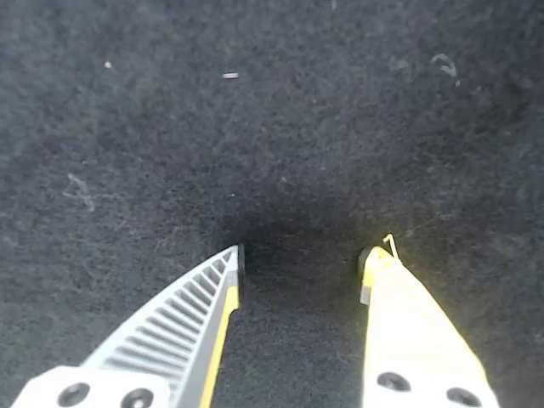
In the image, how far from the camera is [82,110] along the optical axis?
0.092 meters

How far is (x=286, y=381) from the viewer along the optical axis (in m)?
0.148

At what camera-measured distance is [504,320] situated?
12.9 centimetres

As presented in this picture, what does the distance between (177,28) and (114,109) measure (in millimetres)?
25

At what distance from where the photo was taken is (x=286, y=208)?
0.349 ft

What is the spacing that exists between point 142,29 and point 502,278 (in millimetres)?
122

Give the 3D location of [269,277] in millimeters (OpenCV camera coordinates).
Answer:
(2, 24, 120)

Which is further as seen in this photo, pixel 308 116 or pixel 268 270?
pixel 268 270

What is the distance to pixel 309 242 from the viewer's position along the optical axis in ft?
0.369

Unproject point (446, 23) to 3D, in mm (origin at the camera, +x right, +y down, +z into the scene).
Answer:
(39, -37, 81)

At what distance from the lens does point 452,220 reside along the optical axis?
10.8 cm

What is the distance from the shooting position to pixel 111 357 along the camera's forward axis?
7.9cm

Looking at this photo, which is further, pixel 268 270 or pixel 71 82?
pixel 268 270

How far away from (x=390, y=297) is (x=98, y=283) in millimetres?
87

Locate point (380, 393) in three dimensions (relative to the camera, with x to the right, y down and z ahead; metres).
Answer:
(0.020, 0.033, 0.066)

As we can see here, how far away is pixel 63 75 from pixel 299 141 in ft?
0.186

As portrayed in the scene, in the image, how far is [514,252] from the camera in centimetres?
11.4

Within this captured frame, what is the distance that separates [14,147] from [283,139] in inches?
2.66

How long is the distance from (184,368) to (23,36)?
79mm

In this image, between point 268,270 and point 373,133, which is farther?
point 268,270

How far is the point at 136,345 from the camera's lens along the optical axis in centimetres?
8.2
